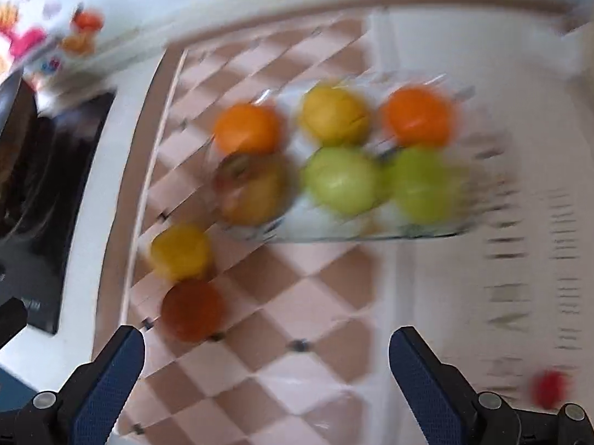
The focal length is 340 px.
Say someone nudges the dark orange at (192, 309) straight away from the middle of the picture. Would it slide left or right?
Left
Would rotating the camera to the left push the dark orange at (192, 309) further from the centre of view?
No
Which half of the photo would a careless crop have to discard to lose the yellow fruit at (180, 250), left or right?
Left
